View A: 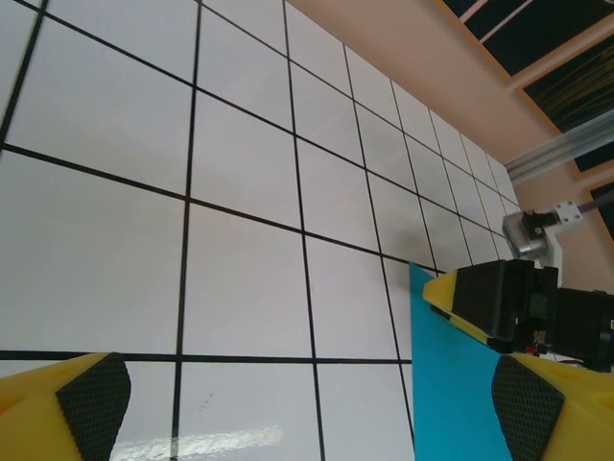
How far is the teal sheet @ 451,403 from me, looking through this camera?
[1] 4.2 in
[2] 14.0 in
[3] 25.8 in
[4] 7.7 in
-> [2] 14.0 in
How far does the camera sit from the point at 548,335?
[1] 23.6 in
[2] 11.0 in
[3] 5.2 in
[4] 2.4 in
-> [2] 11.0 in
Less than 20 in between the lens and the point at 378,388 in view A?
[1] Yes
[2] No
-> [1] Yes
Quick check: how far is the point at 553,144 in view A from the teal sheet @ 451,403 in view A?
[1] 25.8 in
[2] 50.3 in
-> [1] 25.8 in
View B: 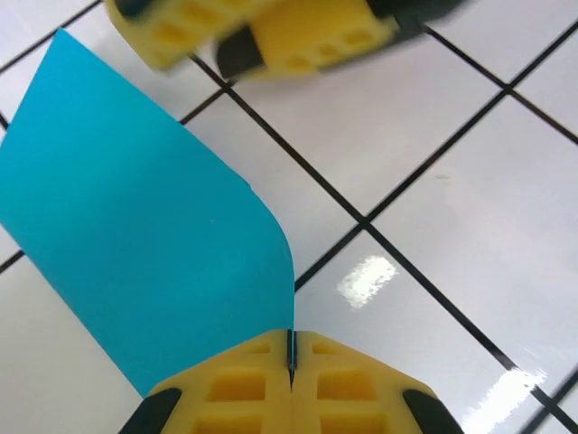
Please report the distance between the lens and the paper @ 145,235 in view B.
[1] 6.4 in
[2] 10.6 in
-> [1] 6.4 in
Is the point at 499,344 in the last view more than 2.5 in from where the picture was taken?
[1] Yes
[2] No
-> [1] Yes
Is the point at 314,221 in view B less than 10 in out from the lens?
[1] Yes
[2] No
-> [1] Yes
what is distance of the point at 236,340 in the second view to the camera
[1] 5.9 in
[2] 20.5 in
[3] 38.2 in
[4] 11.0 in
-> [1] 5.9 in
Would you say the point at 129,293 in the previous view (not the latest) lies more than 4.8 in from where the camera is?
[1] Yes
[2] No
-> [1] Yes
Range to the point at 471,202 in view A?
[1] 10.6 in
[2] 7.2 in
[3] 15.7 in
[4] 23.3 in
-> [4] 23.3 in
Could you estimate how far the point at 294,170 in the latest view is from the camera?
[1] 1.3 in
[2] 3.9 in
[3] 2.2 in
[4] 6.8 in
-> [4] 6.8 in
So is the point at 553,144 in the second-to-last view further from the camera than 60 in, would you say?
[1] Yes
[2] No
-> [2] No
